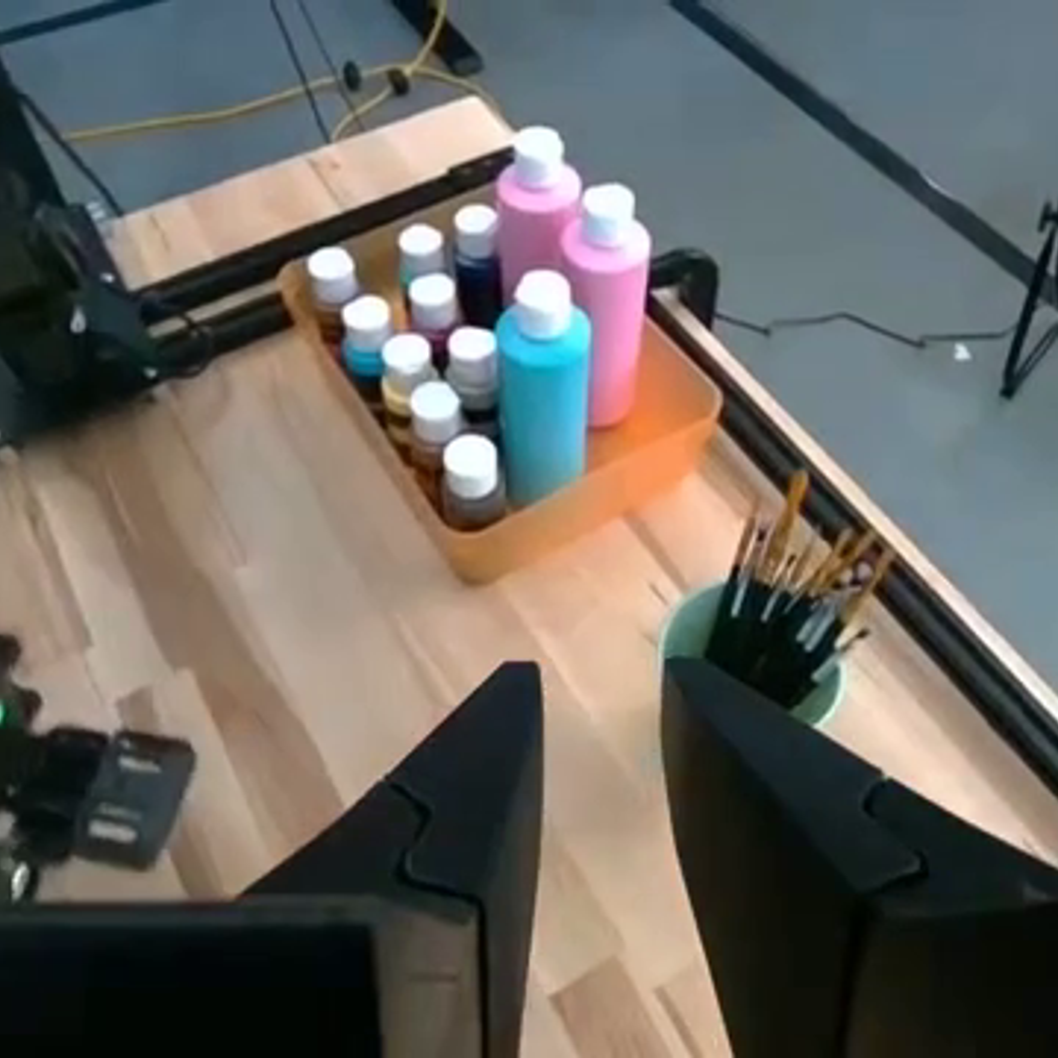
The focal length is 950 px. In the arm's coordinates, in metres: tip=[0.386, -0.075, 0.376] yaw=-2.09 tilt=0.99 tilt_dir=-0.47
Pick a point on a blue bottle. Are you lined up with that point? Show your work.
Blue bottle: at (542, 324)
Where the gripper would land if lowered vertically: below the picture
Gap right in the picture ~ -0.018 m
Gap up in the picture ~ 0.311 m
Picture right, in the arm's axes = (cos(yaw), sin(yaw)) = (cos(-2.09), sin(-2.09)) = (-0.496, -0.868)
Picture up, in the arm's axes = (-sin(yaw), cos(yaw)) = (0.868, -0.496)
Move = gap right * picture right + gap up * picture up = -0.018 * (-0.496, -0.868) + 0.311 * (0.868, -0.496) = (0.279, -0.139) m
New position = tip + move = (0.386, -0.075) + (0.279, -0.139) = (0.665, -0.214) m
Length of the move = sqrt(0.279**2 + (-0.139)**2) = 0.312 m
Lined up (within 0.02 m)? 0.312 >= 0.02, so no
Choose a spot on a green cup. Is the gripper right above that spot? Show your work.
Green cup: at (692, 618)
Where the gripper would land if lowered vertically: below the picture
Gap right in the picture ~ 0.048 m
Gap up in the picture ~ 0.180 m
Picture right, in the arm's axes = (cos(yaw), sin(yaw)) = (cos(-2.09), sin(-2.09)) = (-0.496, -0.868)
Picture up, in the arm's axes = (-sin(yaw), cos(yaw)) = (0.868, -0.496)
Move = gap right * picture right + gap up * picture up = 0.048 * (-0.496, -0.868) + 0.180 * (0.868, -0.496) = (0.132, -0.131) m
New position = tip + move = (0.386, -0.075) + (0.132, -0.131) = (0.518, -0.206) m
Length of the move = sqrt(0.132**2 + (-0.131)**2) = 0.186 m
Lined up (within 0.02 m)? 0.186 >= 0.02, so no
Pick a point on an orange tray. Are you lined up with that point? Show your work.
Orange tray: at (639, 454)
Where the gripper would land if lowered vertically: below the picture
Gap right in the picture ~ 0.032 m
Gap up in the picture ~ 0.304 m
Picture right, in the arm's axes = (cos(yaw), sin(yaw)) = (cos(-2.09), sin(-2.09)) = (-0.496, -0.868)
Picture up, in the arm's axes = (-sin(yaw), cos(yaw)) = (0.868, -0.496)
Move = gap right * picture right + gap up * picture up = 0.032 * (-0.496, -0.868) + 0.304 * (0.868, -0.496) = (0.248, -0.179) m
New position = tip + move = (0.386, -0.075) + (0.248, -0.179) = (0.634, -0.254) m
Length of the move = sqrt(0.248**2 + (-0.179)**2) = 0.306 m
Lined up (within 0.02 m)? 0.306 >= 0.02, so no
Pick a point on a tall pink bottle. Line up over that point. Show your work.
Tall pink bottle: at (606, 236)
Where the gripper would land if lowered vertically: below the picture
Gap right in the picture ~ 0.018 m
Gap up in the picture ~ 0.382 m
Picture right, in the arm's axes = (cos(yaw), sin(yaw)) = (cos(-2.09), sin(-2.09)) = (-0.496, -0.868)
Picture up, in the arm's axes = (-sin(yaw), cos(yaw)) = (0.868, -0.496)
Move = gap right * picture right + gap up * picture up = 0.018 * (-0.496, -0.868) + 0.382 * (0.868, -0.496) = (0.323, -0.205) m
New position = tip + move = (0.386, -0.075) + (0.323, -0.205) = (0.709, -0.280) m
Length of the move = sqrt(0.323**2 + (-0.205)**2) = 0.383 m
Lined up before the move (within 0.02 m)? 0.383 >= 0.02, so no
